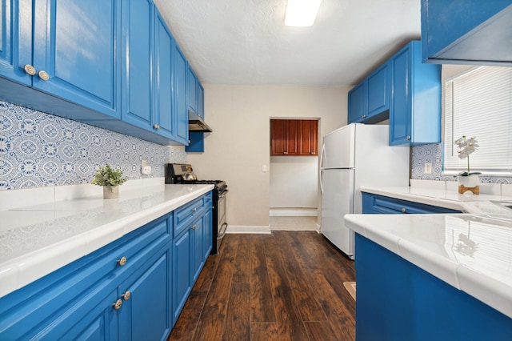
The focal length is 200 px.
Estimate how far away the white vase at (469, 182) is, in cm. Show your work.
Endpoints: (457, 183), (479, 183)
Real size: about 17.4 cm
Size in pixels = 479 - 457 = 22 px
Depth = focal length * real size / size in pixels = 200 * 17.4 / 22 = 158.2 cm
